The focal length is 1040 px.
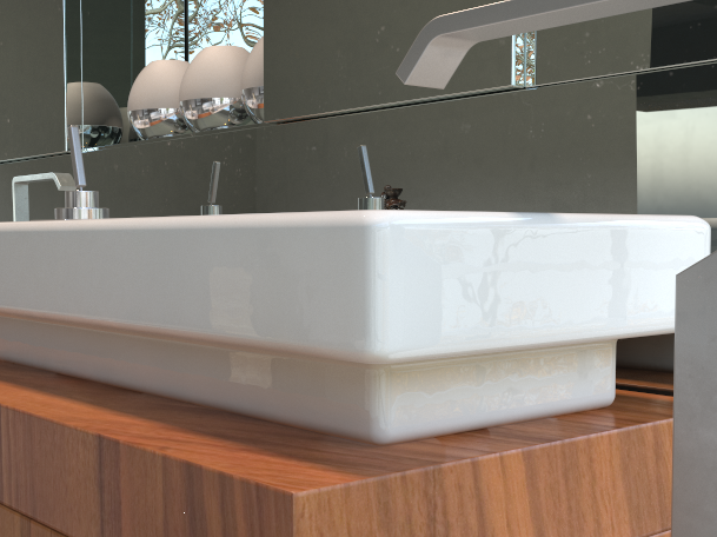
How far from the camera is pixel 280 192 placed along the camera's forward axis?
4.28ft

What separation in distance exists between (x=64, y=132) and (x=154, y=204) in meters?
0.29

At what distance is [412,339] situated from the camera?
600mm

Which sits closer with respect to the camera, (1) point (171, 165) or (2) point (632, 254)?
(2) point (632, 254)

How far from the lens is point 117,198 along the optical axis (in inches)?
63.6

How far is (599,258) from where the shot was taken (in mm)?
715

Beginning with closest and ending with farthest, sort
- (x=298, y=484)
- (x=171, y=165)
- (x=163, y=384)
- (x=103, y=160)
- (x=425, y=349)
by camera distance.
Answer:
(x=298, y=484), (x=425, y=349), (x=163, y=384), (x=171, y=165), (x=103, y=160)

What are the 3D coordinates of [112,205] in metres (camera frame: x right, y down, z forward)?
(-0.39, -0.10, 1.63)

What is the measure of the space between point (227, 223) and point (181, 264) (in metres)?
0.06

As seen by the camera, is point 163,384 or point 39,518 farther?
point 163,384

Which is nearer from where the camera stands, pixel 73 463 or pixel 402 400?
pixel 402 400

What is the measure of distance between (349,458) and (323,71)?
0.67 meters

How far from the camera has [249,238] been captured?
667 mm

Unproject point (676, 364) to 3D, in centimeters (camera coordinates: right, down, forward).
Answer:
(17, 5, 58)

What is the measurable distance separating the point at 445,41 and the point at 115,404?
1.24 feet

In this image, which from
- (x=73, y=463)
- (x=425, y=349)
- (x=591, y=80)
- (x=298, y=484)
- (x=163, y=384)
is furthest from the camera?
(x=591, y=80)

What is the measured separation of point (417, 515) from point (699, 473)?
0.16 m

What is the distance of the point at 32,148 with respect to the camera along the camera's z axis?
180 cm

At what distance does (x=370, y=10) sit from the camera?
3.77ft

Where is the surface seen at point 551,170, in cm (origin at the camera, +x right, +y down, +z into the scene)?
(18, -9, 99)

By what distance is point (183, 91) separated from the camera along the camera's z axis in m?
1.51

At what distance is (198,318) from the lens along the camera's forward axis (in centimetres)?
71
